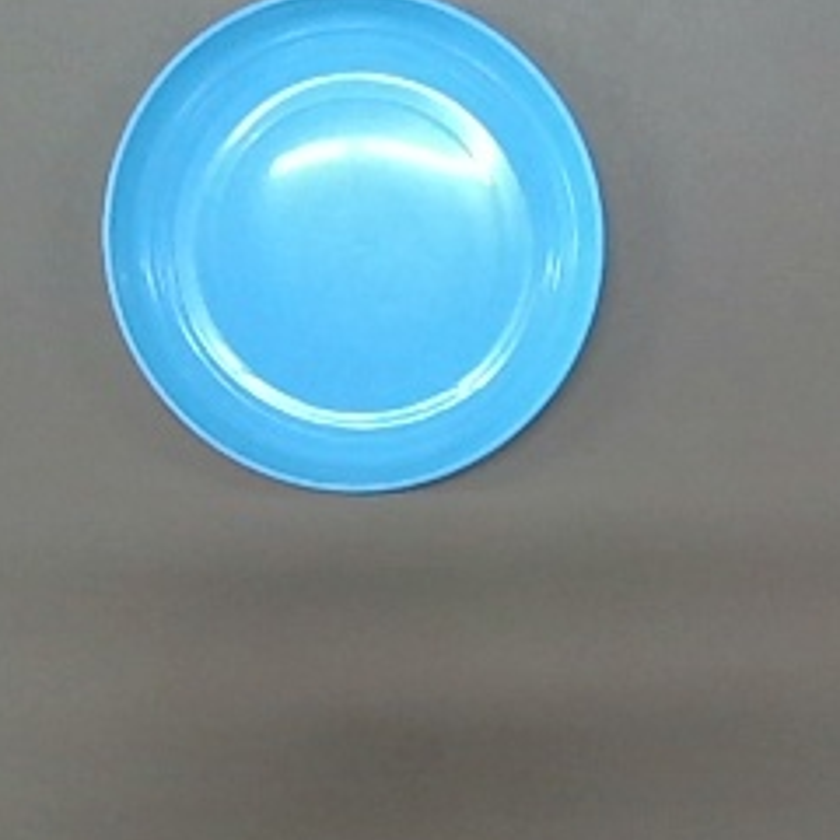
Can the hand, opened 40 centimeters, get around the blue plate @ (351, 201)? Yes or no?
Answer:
Yes.
